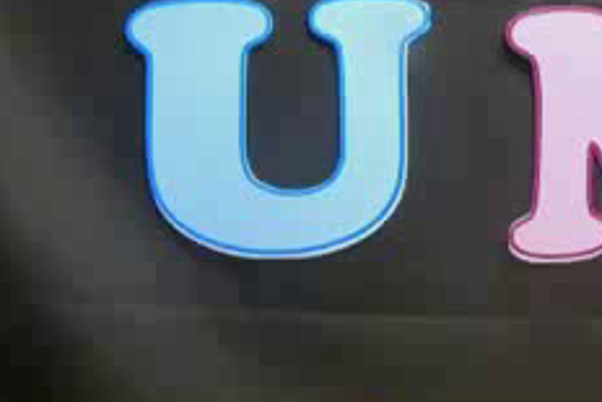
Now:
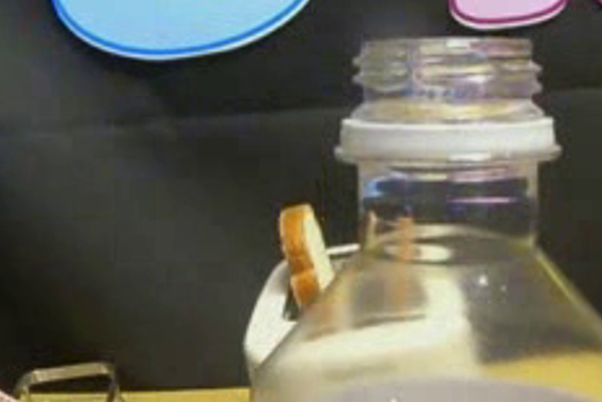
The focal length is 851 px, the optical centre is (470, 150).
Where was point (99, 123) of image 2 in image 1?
[184, 302]
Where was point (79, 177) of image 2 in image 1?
[156, 348]
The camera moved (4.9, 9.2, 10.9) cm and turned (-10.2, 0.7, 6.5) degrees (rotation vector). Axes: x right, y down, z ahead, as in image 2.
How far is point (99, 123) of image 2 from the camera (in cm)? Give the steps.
Same point in image 1: (184, 302)
Lens distortion: too large to triangulate
Depth ≈ 72.4 cm
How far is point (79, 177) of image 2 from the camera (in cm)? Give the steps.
Same point in image 1: (156, 348)
Lens distortion: too large to triangulate
Depth ≈ 72.0 cm
